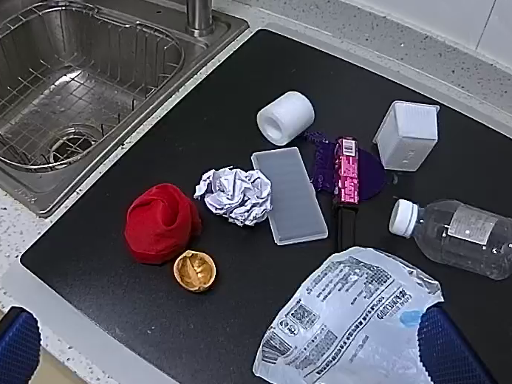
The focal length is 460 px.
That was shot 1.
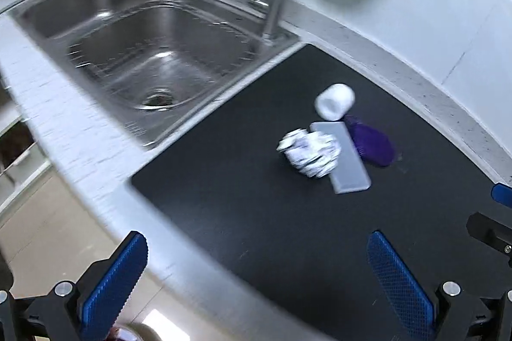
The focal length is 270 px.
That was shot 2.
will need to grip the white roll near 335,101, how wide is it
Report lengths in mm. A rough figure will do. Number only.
46

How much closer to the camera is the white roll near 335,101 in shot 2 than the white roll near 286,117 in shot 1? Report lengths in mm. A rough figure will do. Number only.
103

